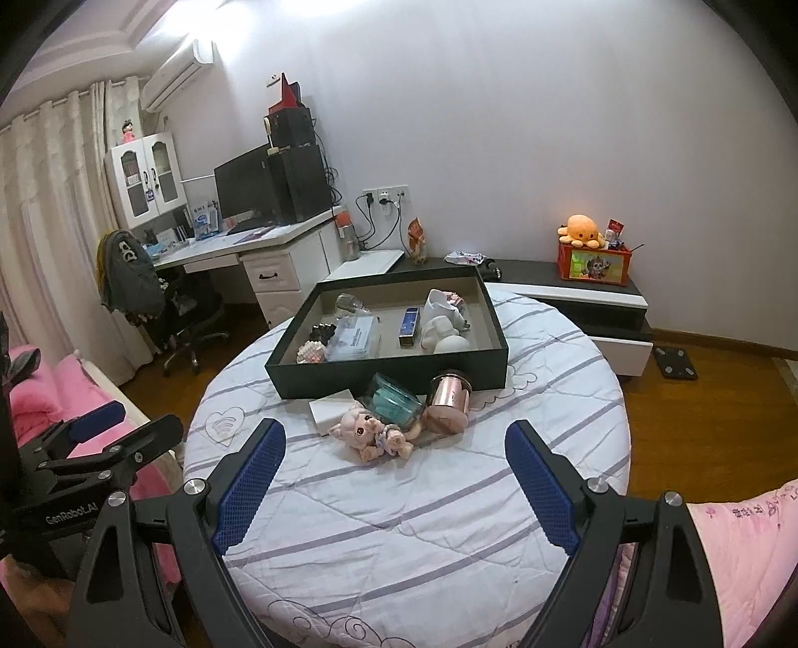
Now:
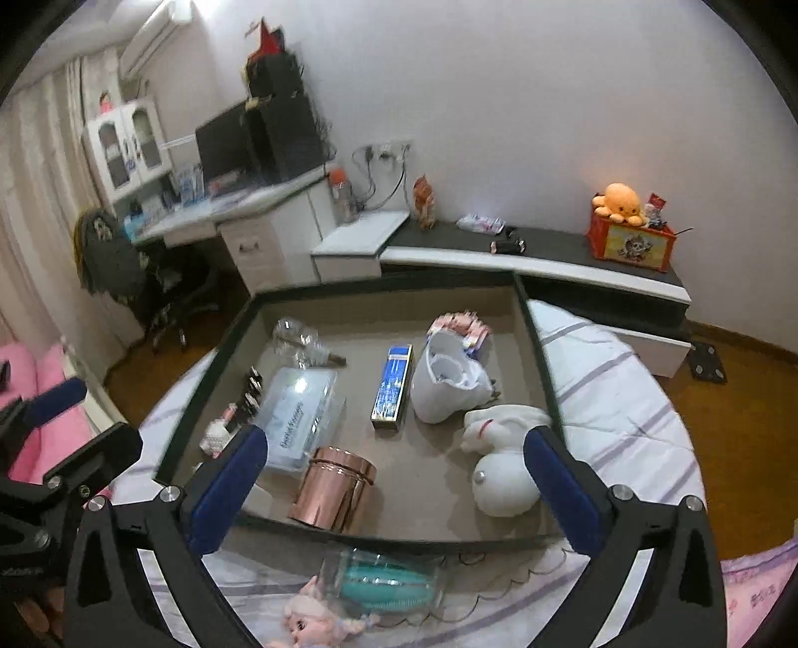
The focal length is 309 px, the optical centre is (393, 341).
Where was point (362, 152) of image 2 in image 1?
[364, 198]
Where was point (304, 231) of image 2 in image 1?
[316, 265]
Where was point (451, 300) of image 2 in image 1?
[440, 285]
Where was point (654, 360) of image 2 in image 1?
[620, 361]
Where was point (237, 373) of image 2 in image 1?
[307, 329]
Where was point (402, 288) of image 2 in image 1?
[411, 279]
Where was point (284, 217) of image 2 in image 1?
[300, 251]
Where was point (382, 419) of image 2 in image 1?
[405, 336]
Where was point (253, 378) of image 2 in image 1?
[322, 327]
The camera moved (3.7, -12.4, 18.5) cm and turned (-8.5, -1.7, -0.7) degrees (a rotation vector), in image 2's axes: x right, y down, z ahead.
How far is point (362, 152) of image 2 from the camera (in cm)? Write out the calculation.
Match in image 1: (364, 198)
Lens distortion: too large to triangulate
Estimated depth ~ 114.8 cm
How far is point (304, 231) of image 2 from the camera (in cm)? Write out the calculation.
Match in image 1: (316, 265)
Lens distortion: too large to triangulate
Estimated depth ~ 111.9 cm
